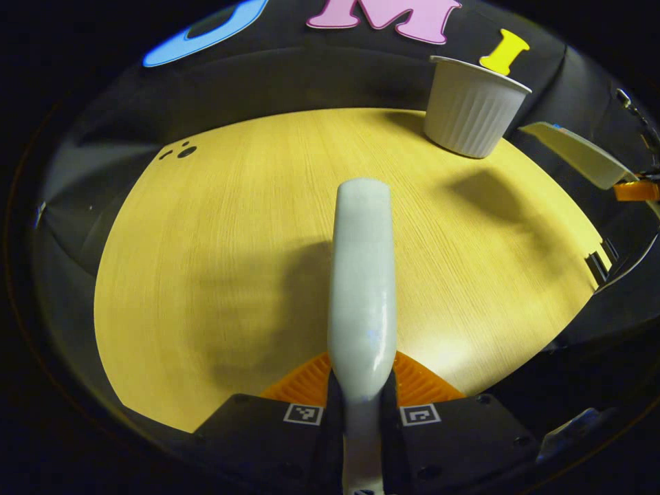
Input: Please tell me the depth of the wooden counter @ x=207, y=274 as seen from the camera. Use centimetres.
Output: Maybe 21.5 centimetres.
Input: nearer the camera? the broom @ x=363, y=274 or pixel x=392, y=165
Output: The broom @ x=363, y=274 is closest.
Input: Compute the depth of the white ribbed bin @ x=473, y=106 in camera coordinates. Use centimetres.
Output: 25.6 centimetres, roughly.
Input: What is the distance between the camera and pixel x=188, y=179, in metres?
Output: Depth: 0.319 metres.
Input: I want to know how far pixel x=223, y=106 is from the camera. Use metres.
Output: 0.419 metres or so.
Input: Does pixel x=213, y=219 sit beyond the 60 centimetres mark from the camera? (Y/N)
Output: N.
